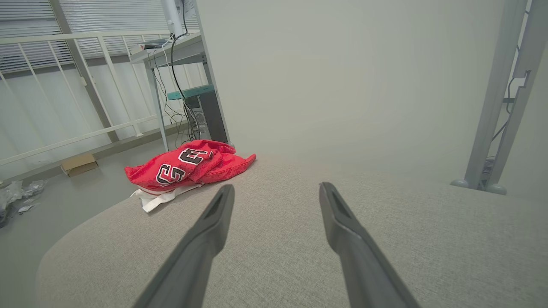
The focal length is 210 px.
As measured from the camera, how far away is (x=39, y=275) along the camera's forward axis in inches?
11.52

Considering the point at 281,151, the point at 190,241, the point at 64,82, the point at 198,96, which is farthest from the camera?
the point at 64,82

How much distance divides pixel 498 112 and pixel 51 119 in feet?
8.355

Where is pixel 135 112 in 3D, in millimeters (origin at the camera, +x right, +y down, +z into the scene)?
(-1252, -517, 1893)

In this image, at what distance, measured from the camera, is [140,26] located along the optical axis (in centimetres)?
181.8

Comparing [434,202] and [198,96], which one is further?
[198,96]

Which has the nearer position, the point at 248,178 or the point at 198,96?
the point at 248,178

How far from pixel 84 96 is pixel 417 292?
2.411 meters

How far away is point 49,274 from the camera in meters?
0.289

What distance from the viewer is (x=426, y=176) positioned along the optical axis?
0.582 meters

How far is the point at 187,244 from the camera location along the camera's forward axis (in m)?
0.072

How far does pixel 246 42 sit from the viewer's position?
30.67 inches

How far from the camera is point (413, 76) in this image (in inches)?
20.10

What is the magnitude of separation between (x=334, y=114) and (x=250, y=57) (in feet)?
1.295

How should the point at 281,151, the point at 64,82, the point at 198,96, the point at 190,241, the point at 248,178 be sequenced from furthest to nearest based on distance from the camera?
the point at 64,82, the point at 198,96, the point at 281,151, the point at 248,178, the point at 190,241

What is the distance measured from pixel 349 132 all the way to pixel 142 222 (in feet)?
1.972

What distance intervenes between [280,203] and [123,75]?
2.166 m

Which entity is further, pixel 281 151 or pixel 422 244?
pixel 281 151

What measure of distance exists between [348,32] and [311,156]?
40.7cm

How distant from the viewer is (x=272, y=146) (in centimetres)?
92.2

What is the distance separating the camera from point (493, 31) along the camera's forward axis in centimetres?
39.4

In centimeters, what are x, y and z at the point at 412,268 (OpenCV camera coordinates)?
(12.1, 8.7, 18.2)

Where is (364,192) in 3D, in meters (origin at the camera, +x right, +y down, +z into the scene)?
(0.129, 0.033, 0.304)
